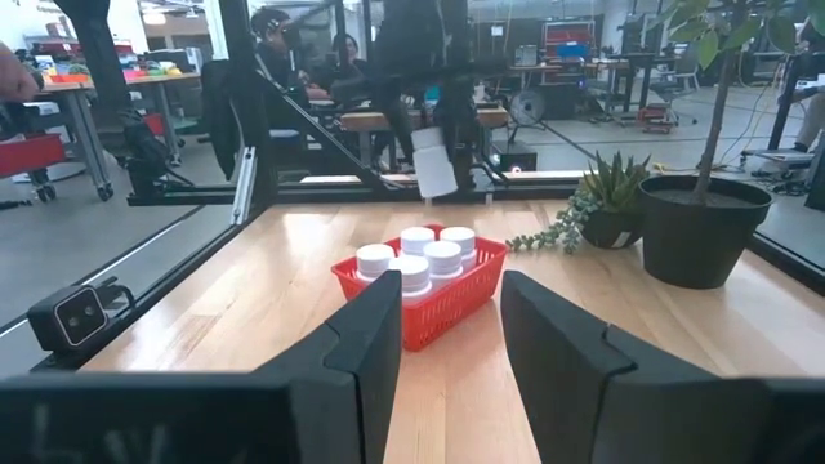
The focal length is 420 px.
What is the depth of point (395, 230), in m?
0.643
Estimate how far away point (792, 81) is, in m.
3.263
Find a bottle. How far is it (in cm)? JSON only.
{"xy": [442, 251], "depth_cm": 38.6}
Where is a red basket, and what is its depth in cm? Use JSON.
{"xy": [32, 154], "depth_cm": 303.7}
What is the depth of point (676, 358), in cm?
6.2
